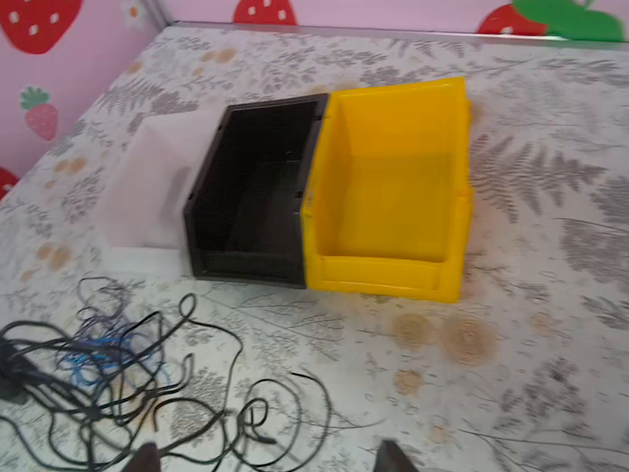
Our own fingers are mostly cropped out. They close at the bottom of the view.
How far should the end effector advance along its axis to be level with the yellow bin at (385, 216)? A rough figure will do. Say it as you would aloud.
twenty-nine centimetres
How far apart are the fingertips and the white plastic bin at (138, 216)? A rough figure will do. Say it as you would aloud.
forty-one centimetres
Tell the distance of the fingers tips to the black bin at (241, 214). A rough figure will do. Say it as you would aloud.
thirty-six centimetres
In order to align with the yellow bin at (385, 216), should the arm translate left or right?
right
